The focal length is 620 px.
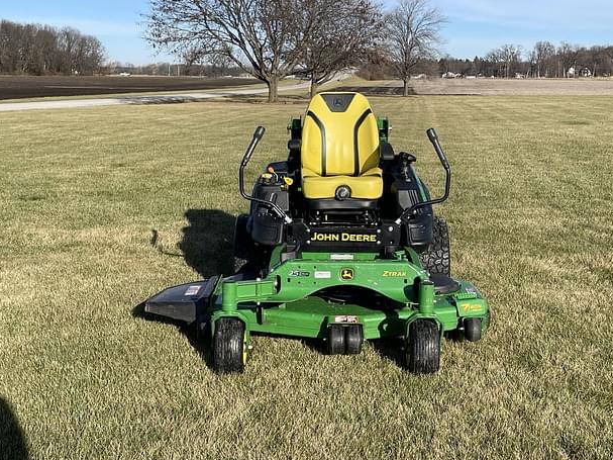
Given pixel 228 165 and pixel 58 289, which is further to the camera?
pixel 228 165

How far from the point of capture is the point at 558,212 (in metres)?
7.96

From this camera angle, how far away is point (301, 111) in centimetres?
2979

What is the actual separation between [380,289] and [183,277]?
2262 mm

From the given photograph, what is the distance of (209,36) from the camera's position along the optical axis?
3358cm

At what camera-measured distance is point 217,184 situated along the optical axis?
33.3ft

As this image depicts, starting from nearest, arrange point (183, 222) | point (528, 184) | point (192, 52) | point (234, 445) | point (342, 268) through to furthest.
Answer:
point (234, 445), point (342, 268), point (183, 222), point (528, 184), point (192, 52)

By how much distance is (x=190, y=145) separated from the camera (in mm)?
15874

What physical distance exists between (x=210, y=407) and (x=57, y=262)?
3259 millimetres

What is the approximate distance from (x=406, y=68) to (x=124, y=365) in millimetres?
55664

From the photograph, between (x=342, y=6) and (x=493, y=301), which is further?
(x=342, y=6)

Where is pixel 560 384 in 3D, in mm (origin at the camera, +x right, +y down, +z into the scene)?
(1411, 857, 3479)

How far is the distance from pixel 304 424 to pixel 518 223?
5.05 m

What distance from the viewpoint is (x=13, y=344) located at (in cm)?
399

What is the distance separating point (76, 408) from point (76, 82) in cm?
8019

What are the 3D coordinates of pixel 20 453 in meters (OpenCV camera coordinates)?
(-1.29, 1.01, 2.83)

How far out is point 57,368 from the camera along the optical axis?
364cm

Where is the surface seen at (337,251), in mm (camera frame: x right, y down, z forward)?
(209, 142, 4186)

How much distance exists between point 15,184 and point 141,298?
6417 mm

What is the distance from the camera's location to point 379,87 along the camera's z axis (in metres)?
71.2

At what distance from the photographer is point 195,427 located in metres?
3.06

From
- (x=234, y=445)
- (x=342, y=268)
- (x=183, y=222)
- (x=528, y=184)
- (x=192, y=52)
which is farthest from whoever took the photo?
(x=192, y=52)

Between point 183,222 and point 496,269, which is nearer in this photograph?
point 496,269
